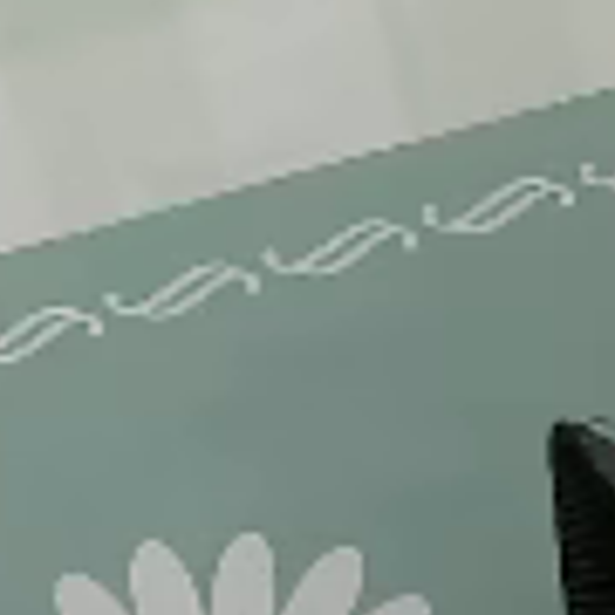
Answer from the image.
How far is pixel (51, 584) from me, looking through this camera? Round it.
36 cm
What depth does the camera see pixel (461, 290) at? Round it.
35 cm
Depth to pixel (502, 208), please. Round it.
35 cm
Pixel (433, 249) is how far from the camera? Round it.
35 cm
